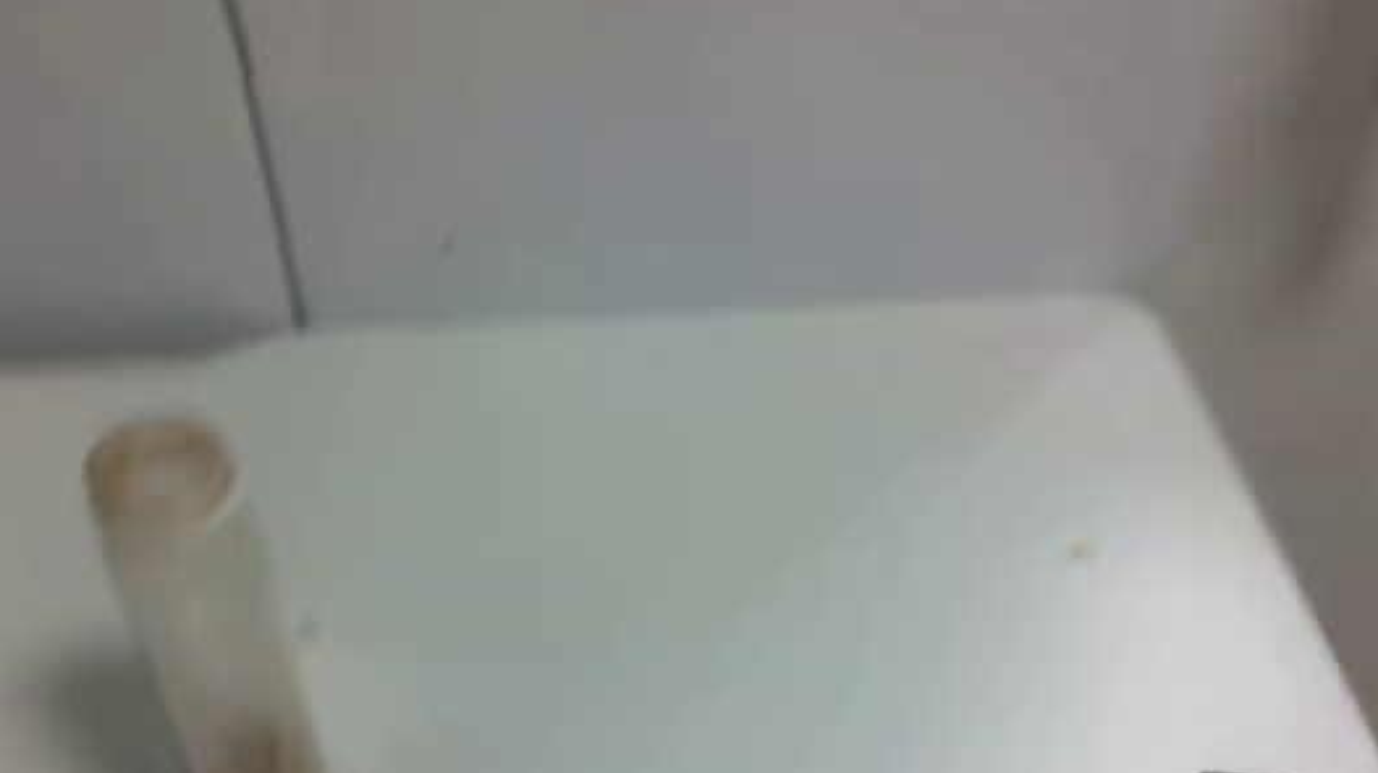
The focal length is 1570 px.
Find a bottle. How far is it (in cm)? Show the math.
Pixel: (210, 653)
Opposite edges: (144, 661), (281, 615)
Apparent size = sqrt((281 - 144)^2 + (661 - 615)^2) = 145 px
Real size: about 3.9 cm
Distance = focal length * real size / apparent size = 1570 * 3.9 / 145 = 42.2 cm
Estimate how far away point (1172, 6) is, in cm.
63.8
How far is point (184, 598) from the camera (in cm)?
42.4
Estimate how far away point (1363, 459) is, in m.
0.826
